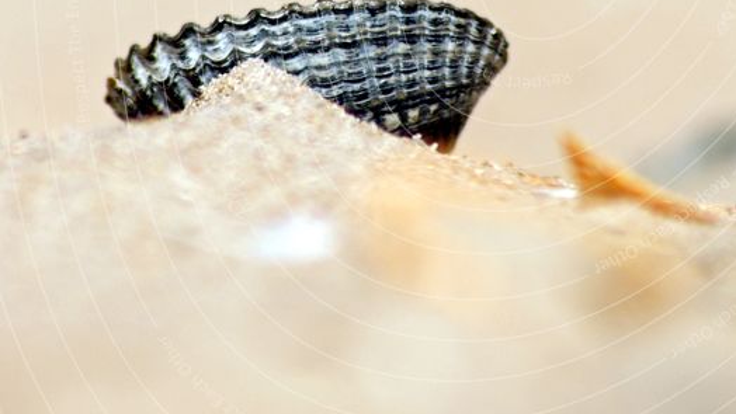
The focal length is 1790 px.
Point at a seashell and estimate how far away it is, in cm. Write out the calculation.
Position in the image: (333, 62)
Edge pixels: (114, 65), (504, 59)
Apparent size = √((504 - 114)² + (65 - 59)²) = 390 px
Real size ≈ 2.7 cm
Distance = focal length · real size / apparent size = 1790 · 2.7 / 390 = 12.4 cm
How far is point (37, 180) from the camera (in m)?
0.111
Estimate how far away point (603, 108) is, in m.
0.130
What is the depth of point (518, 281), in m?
0.112
